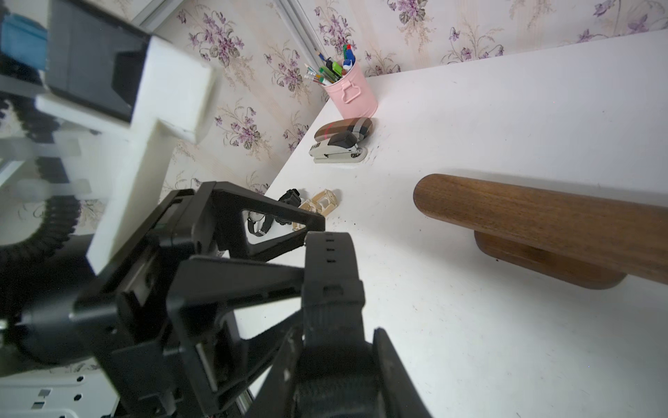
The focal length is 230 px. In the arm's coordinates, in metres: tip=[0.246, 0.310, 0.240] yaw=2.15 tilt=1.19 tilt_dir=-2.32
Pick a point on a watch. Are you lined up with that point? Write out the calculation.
Watch: pixel (330, 267)
Where the gripper would land, going straight down: (337, 341)
Offset right in the image ~ 0.003 m
Offset up in the image ~ 0.024 m
Image right, in the arm's axes = (cos(yaw), sin(yaw)) = (cos(2.15), sin(2.15)) = (-0.547, 0.837)
Image up, in the arm's axes = (-sin(yaw), cos(yaw)) = (-0.837, -0.547)
Move = offset right * image right + offset up * image up = 0.003 * (-0.547, 0.837) + 0.024 * (-0.837, -0.547) = (-0.022, -0.011) m
New position = tip + move = (0.246, 0.310) + (-0.022, -0.011) = (0.224, 0.299) m
Distance to move = sqrt((-0.022)**2 + (-0.011)**2) = 0.025 m
Lined up (within 0.02 m)? 0.025 >= 0.02, so no
